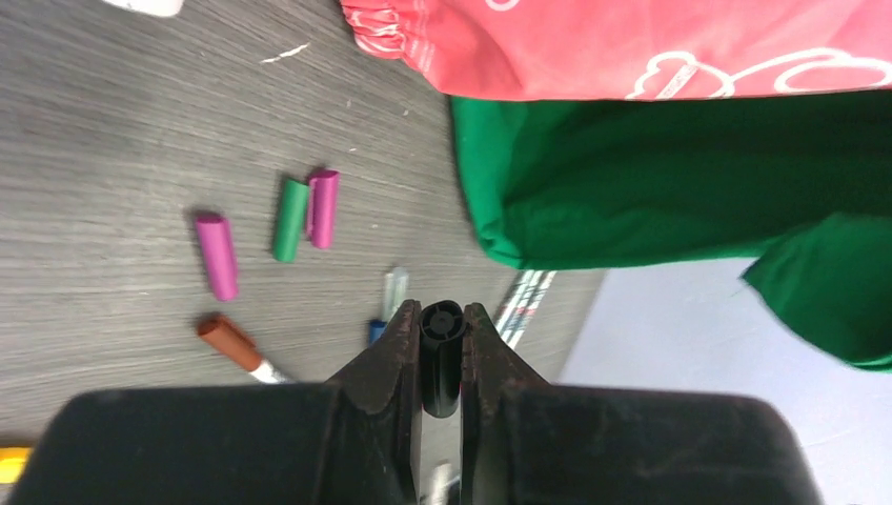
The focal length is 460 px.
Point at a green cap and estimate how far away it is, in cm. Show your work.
Position in the image: (292, 209)
Endpoints: (284, 261), (297, 182)
Span in the image = √((297 − 284)² + (261 − 182)²) = 80 px
True span ≈ 4.0 cm
Depth = focal length × true span ÷ span in the image = 460 × 4.0 ÷ 80 = 23.0 cm
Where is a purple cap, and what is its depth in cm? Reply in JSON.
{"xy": [211, 225], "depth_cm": 18.9}
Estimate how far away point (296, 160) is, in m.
0.22
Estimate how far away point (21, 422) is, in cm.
17.2
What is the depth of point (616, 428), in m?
0.03
